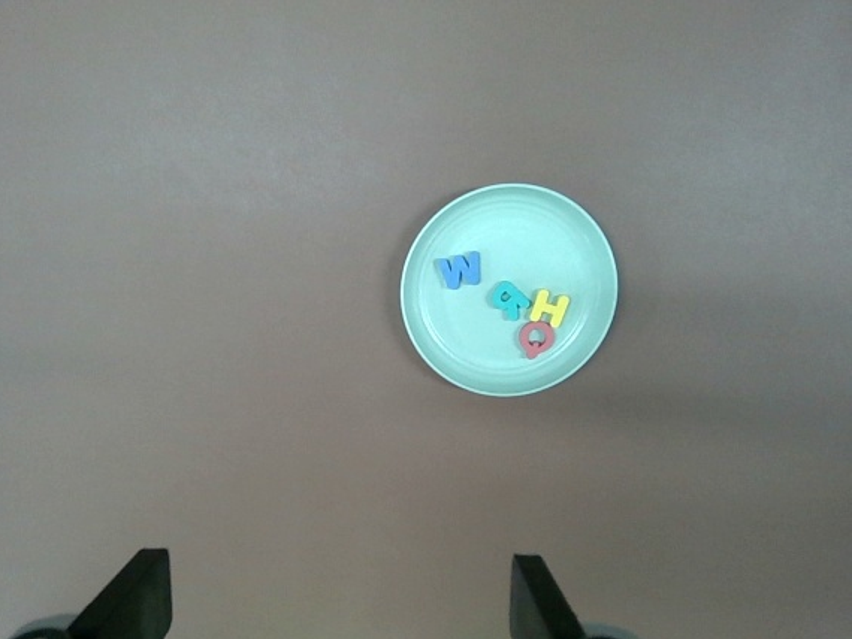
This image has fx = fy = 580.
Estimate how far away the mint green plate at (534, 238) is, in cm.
53.7
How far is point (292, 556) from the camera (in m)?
0.667
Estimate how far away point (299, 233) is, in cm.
57.2
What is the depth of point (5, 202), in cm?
59.2
